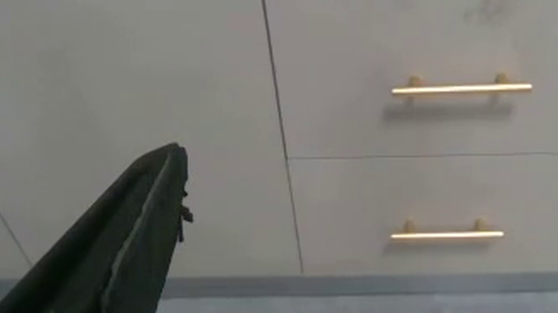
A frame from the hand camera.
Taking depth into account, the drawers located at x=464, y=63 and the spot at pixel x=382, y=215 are 10 in apart.
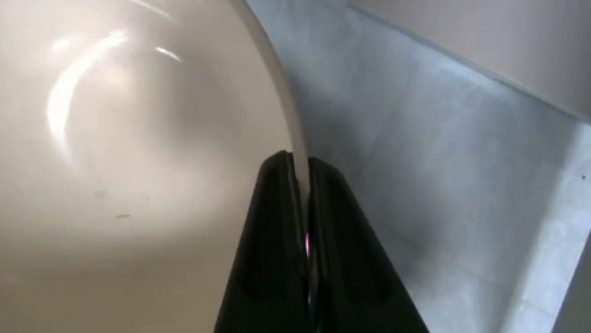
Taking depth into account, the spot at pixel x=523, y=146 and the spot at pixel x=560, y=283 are 8 in apart.
